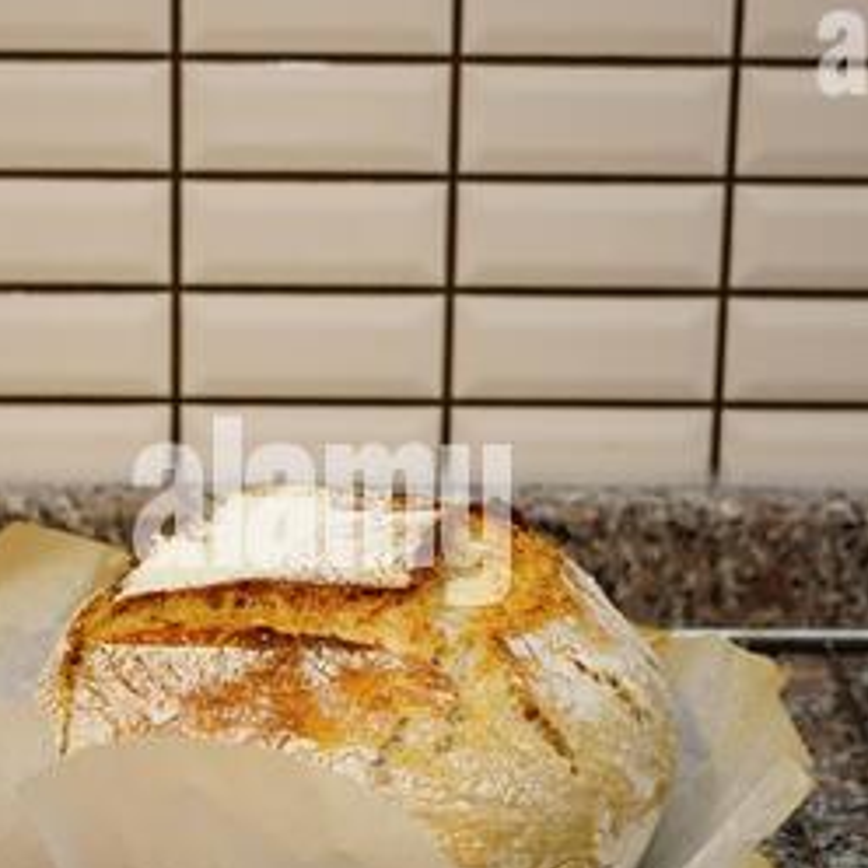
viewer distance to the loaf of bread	1.60 meters
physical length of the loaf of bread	0.23 meters
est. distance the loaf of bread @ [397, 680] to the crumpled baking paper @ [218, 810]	0.11 meters
